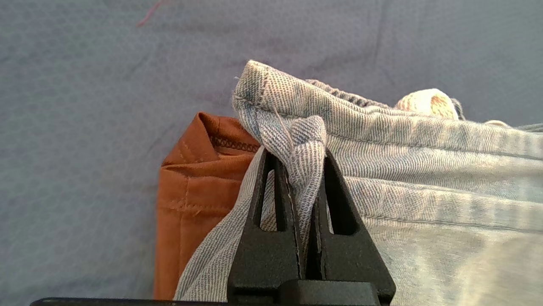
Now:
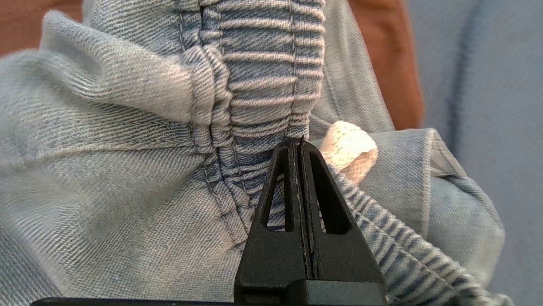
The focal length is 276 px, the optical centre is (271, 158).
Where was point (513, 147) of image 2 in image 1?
out of view
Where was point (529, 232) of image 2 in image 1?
out of view
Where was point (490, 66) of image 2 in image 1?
out of view
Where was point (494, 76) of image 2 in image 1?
out of view
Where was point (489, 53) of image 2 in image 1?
out of view
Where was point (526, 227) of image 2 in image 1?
out of view
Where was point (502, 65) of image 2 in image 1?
out of view
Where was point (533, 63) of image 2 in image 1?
out of view
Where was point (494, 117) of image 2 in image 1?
out of view
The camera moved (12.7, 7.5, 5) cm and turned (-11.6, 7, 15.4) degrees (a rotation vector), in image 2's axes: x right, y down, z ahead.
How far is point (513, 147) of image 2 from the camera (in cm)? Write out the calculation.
Same point in image 1: out of view, so can't triangulate
Depth by eye ≈ 26.3 cm
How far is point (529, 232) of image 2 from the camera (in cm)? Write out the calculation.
Same point in image 1: out of view, so can't triangulate
Depth by eye ≈ 26.5 cm
